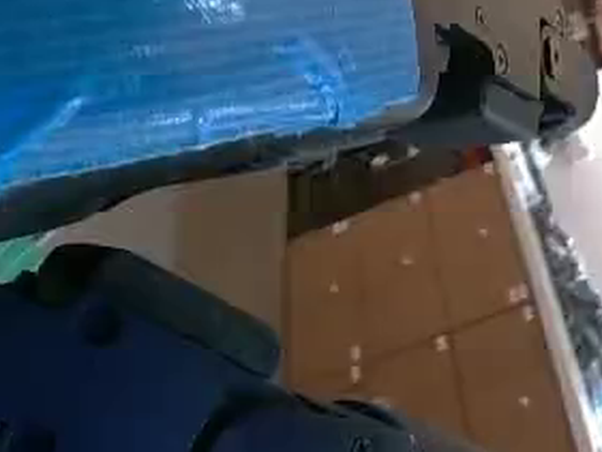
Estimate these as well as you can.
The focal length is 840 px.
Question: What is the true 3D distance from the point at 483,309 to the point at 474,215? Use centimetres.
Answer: 41.8 cm

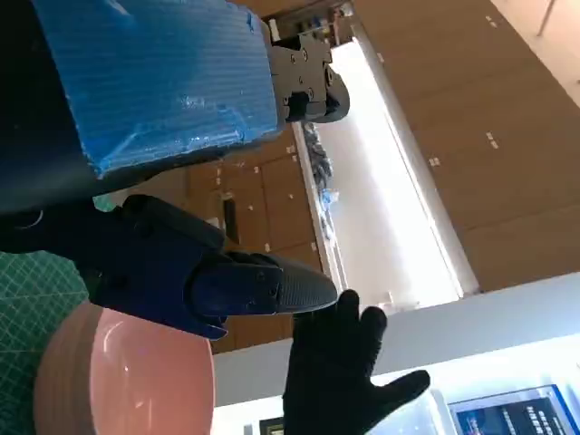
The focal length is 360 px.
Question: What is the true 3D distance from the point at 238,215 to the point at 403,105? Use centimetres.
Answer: 127.0 cm

